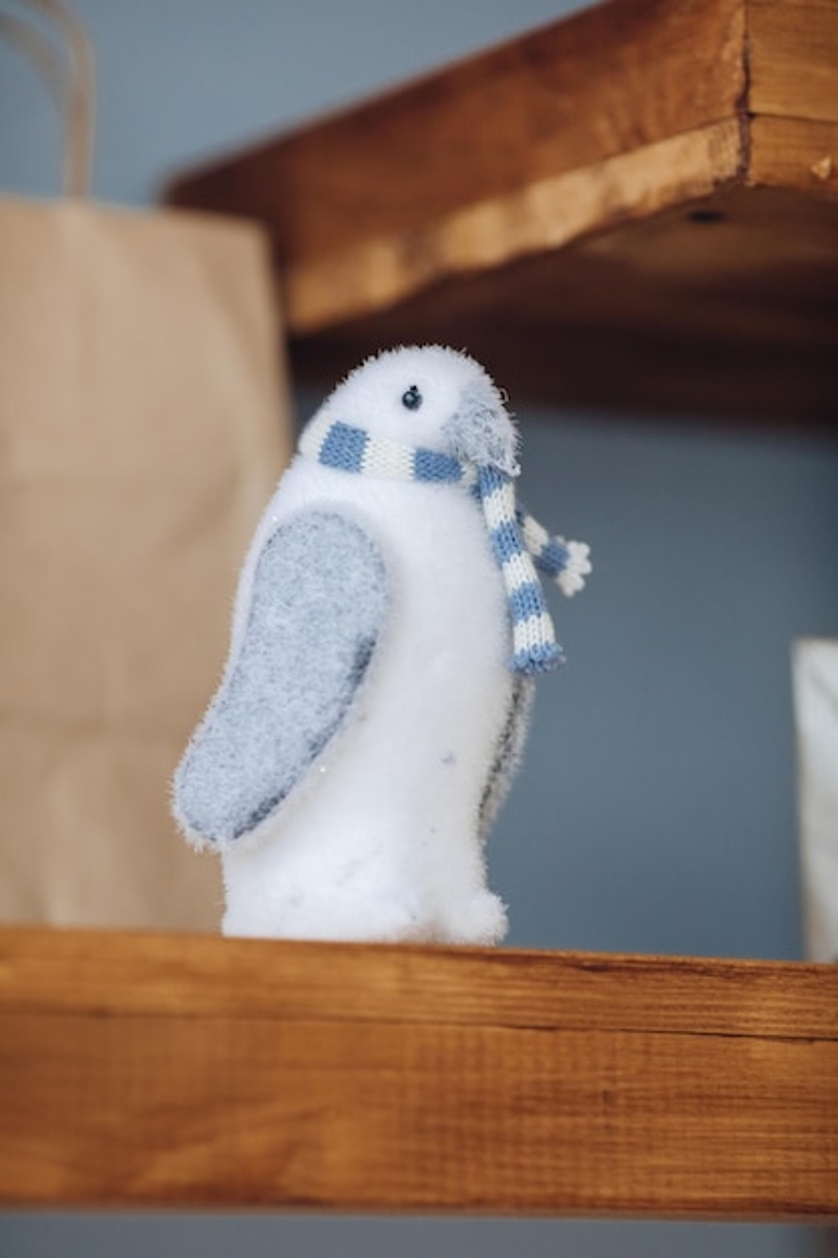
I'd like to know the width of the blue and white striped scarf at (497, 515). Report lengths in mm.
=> 11 millimetres
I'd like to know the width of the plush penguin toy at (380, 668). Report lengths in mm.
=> 81 millimetres
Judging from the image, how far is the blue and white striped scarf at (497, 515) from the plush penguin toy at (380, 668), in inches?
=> 2.2 inches
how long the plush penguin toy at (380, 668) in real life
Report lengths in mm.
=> 159 millimetres
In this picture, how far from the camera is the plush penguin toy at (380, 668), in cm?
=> 88.9 centimetres
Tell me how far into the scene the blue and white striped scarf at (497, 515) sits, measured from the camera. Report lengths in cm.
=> 91.3 centimetres
